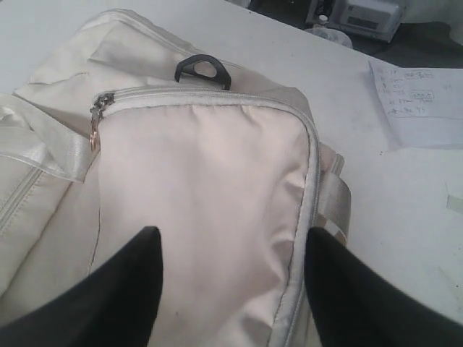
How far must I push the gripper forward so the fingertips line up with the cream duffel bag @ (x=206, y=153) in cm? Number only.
13.8
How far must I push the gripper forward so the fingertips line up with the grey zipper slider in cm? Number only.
16.7
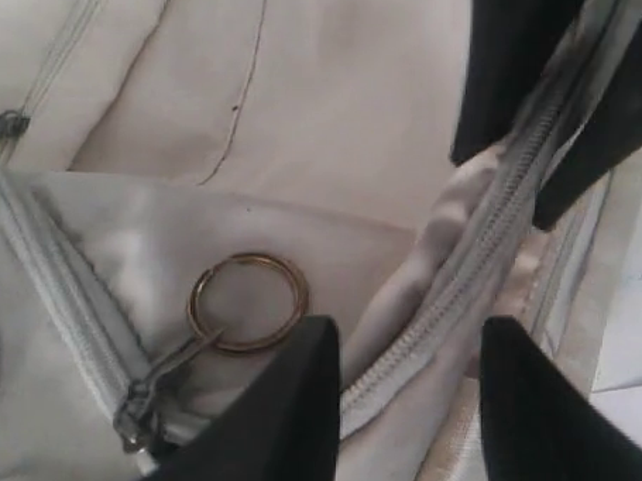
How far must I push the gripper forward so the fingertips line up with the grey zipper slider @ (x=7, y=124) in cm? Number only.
23.6
